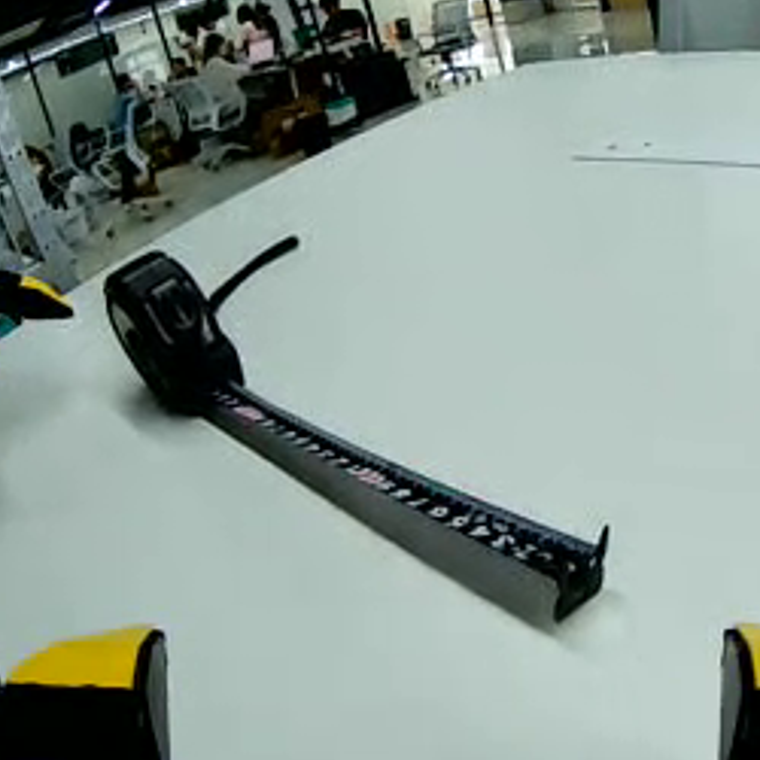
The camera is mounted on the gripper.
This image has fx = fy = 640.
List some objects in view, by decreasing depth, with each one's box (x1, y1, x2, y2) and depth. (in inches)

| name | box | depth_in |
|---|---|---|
| gray mesh chair | [170, 73, 246, 170] | 195.7 |
| black tape measure | [103, 237, 608, 623] | 12.7 |

